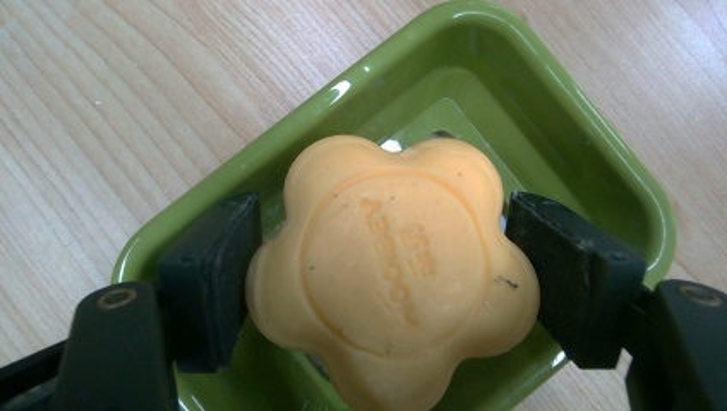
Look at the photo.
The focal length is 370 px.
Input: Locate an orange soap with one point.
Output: 393,274
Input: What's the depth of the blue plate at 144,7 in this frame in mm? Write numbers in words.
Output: Blue plate not found.
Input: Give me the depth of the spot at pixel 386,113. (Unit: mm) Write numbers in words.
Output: One hundred thirteen millimetres.
